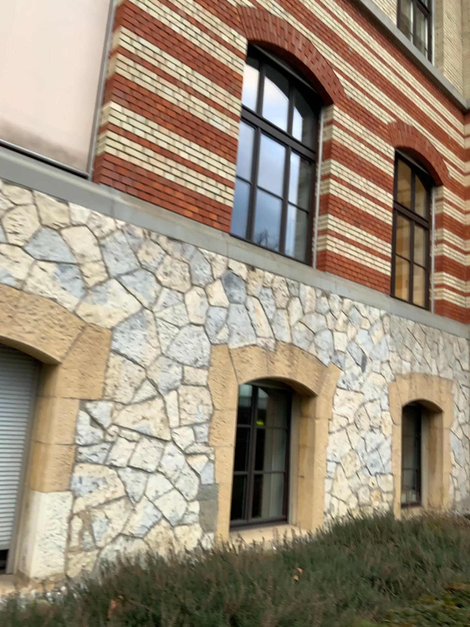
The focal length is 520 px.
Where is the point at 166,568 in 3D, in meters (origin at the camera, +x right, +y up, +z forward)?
(-0.42, -1.61, 3.22)

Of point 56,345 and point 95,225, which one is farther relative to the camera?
point 95,225

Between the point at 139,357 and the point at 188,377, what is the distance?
1.80ft

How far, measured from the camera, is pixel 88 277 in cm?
432

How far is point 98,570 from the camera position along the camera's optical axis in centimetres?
317

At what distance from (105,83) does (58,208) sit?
143 cm

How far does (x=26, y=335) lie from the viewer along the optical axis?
396 cm

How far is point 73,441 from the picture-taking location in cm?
411

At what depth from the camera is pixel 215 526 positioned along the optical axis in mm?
4887

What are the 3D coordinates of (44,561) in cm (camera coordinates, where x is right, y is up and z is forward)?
(-140, -187, 385)

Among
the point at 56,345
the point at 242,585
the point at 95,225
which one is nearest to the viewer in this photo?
the point at 242,585

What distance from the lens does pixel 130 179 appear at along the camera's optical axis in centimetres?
481

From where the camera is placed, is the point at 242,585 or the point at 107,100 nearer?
the point at 242,585

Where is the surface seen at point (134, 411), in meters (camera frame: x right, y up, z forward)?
(-0.86, -0.90, 4.53)

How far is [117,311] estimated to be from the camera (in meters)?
4.51

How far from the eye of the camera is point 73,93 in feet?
15.3

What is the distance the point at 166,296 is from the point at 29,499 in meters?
2.01

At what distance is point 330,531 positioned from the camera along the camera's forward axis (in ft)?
14.3

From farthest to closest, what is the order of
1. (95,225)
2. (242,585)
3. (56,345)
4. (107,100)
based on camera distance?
(107,100) → (95,225) → (56,345) → (242,585)

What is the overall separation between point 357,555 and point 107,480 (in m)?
2.03

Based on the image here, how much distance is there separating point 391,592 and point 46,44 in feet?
16.3

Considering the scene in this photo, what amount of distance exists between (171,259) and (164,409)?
1.38 m
